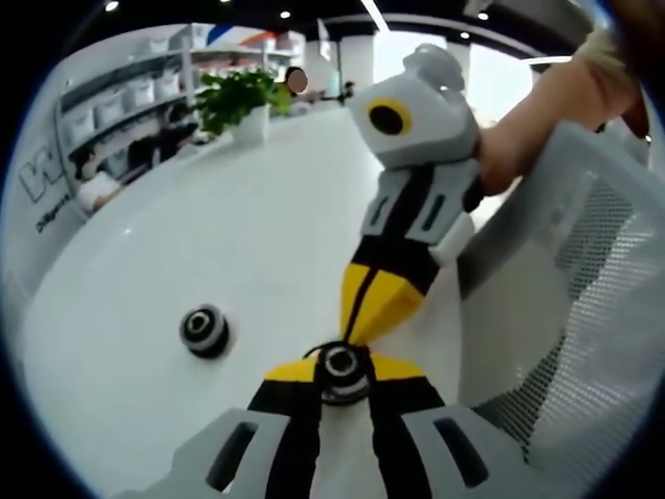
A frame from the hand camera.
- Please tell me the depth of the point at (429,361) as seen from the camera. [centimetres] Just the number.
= 13.5
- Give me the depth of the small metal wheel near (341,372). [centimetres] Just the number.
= 11.5
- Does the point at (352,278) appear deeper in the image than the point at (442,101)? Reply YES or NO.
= YES
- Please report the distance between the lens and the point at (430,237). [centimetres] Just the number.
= 10.8
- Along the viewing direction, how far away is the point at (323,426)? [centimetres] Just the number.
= 10.6
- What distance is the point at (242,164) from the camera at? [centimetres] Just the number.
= 47.6
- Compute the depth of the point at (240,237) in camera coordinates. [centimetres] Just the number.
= 25.0
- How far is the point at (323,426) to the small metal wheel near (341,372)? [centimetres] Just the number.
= 4.0
